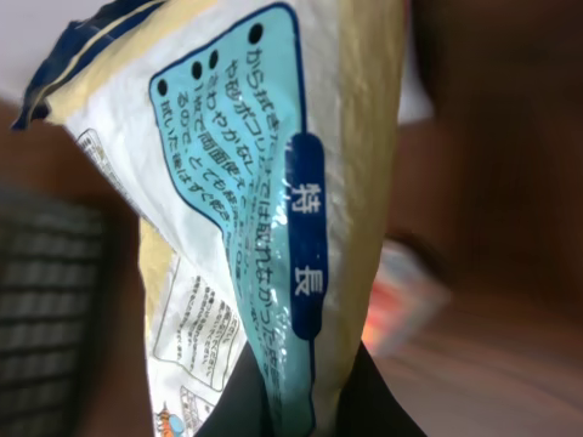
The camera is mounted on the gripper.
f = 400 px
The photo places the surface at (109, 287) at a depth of 523 millimetres.
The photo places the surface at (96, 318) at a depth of 528 millimetres.
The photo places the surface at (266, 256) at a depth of 61 millimetres.
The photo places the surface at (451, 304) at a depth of 277 millimetres.
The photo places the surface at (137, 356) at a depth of 464 millimetres.
